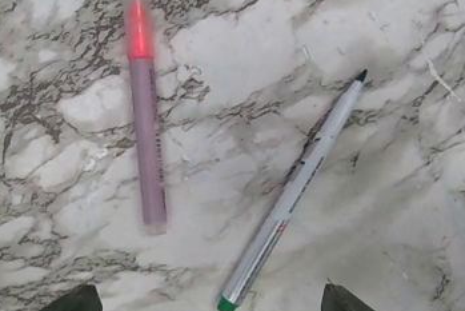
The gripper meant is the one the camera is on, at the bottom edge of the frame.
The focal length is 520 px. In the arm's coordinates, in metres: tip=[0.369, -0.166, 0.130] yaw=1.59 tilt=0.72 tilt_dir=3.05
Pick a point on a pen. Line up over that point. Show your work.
Pen: pixel (255, 256)
Spot straight below the gripper: (199, 234)
Error right in the image ≈ 0.027 m
Error up in the image ≈ -0.011 m
Image right, in the arm's axes = (cos(yaw), sin(yaw)) = (cos(1.59), sin(1.59)) = (-0.019, 1.000)
Image up, in the arm's axes = (-sin(yaw), cos(yaw)) = (-1.000, -0.019)
Move = error right · image right + error up · image up = 0.027 · (-0.019, 1.000) + (-0.011) · (-1.000, -0.019) = (0.010, 0.027) m
Target = tip + move = (0.369, -0.166) + (0.010, 0.027) = (0.379, -0.139) m
Length of the move = √(0.010² + 0.027²) = 0.029 m
Already lined up (within 0.02 m)? 0.029 ≥ 0.02, so no
